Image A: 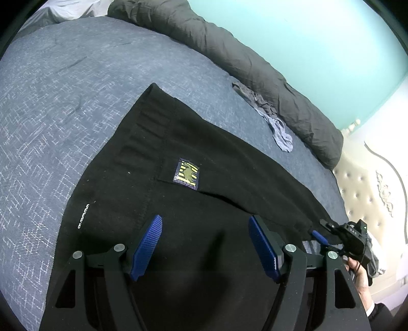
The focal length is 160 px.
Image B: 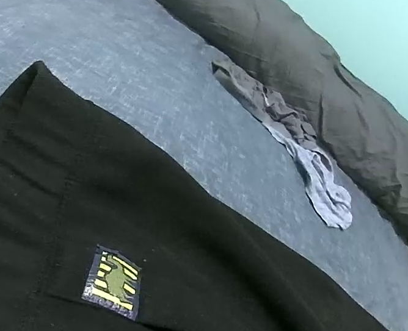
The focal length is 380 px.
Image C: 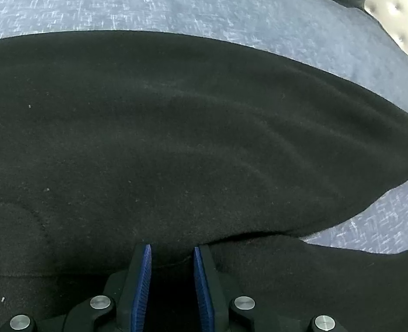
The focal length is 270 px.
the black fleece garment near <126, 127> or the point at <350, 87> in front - the black fleece garment near <126, 127>
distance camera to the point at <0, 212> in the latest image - 100 millimeters
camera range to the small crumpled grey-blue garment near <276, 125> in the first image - 624 millimeters
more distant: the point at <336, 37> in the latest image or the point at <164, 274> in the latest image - the point at <336, 37> in the latest image
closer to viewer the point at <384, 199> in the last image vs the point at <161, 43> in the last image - the point at <161, 43> in the last image
